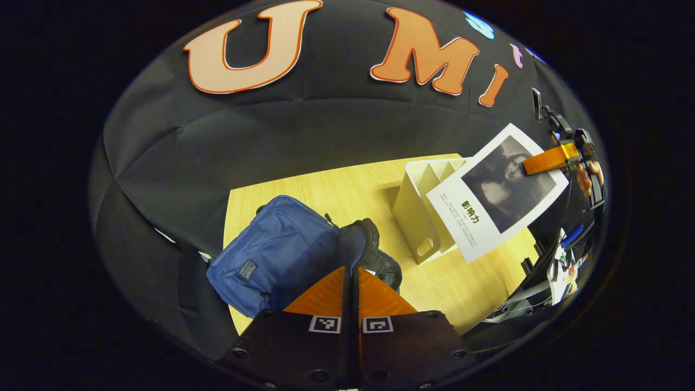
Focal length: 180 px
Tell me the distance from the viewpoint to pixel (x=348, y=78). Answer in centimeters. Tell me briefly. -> Looks like 34.0 centimetres.
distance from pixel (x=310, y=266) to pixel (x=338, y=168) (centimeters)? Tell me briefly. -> Best guess: 44.2 centimetres.
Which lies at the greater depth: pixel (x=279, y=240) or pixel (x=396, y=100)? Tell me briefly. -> Pixel (x=396, y=100), I'd say.
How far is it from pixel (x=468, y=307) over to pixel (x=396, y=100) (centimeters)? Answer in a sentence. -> They're about 75.0 centimetres apart.
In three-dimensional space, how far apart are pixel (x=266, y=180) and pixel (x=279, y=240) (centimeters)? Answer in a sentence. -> They're about 32.9 centimetres apart.
